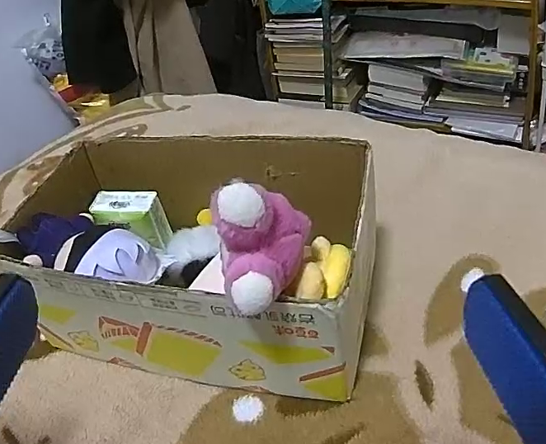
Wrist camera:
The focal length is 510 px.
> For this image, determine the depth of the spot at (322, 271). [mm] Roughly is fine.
275
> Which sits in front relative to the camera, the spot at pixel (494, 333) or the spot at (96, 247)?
spot at pixel (494, 333)
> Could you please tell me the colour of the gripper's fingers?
The gripper's fingers are blue, with some black on them.
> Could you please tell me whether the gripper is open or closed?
It is open.
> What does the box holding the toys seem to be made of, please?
The box seems to be made of cardboard.
